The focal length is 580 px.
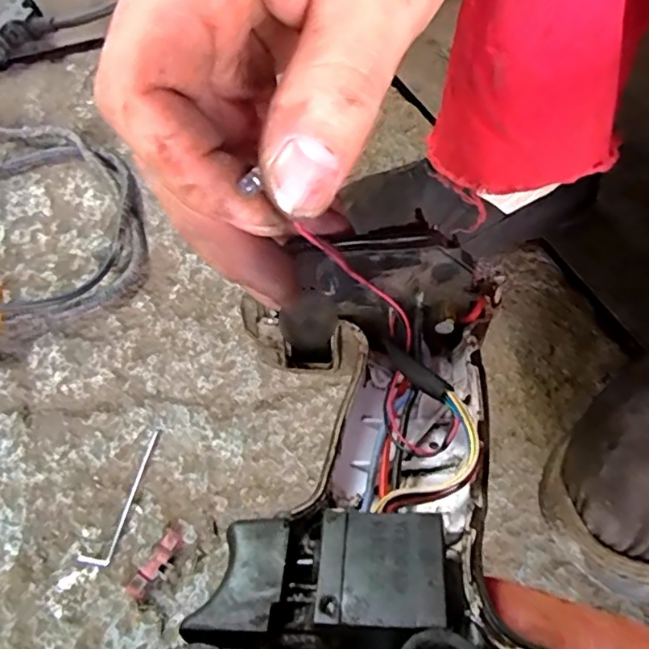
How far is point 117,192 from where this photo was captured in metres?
0.497

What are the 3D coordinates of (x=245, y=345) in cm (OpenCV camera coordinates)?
(-5.8, 1.6, 42.4)

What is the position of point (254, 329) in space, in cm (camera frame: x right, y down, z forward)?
(-2.4, 0.2, 19.6)

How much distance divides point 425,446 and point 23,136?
54.7 cm

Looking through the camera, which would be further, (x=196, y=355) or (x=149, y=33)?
(x=196, y=355)

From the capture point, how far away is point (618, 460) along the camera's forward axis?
0.307m

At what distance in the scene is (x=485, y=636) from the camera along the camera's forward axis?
0.418 feet

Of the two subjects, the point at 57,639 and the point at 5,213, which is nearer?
the point at 57,639

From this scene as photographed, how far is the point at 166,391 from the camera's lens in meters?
0.407

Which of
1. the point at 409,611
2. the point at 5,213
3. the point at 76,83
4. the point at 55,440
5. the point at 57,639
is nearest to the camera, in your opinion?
the point at 409,611

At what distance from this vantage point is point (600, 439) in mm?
319

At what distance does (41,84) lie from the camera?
618mm

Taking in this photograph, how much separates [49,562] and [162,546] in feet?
0.227

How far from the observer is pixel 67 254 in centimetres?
47.9

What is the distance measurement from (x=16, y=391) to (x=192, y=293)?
0.142 metres

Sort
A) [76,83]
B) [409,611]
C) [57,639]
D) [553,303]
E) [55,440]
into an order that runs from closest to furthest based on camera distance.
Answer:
[409,611] → [57,639] → [55,440] → [553,303] → [76,83]

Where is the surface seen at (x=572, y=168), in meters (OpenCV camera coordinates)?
(0.126, -0.079, 0.295)

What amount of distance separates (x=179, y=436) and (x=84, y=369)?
92 mm

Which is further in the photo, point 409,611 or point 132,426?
point 132,426

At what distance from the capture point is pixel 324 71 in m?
0.134

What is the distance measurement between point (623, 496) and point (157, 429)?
0.283m

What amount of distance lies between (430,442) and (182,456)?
249 mm

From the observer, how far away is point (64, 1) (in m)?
0.683
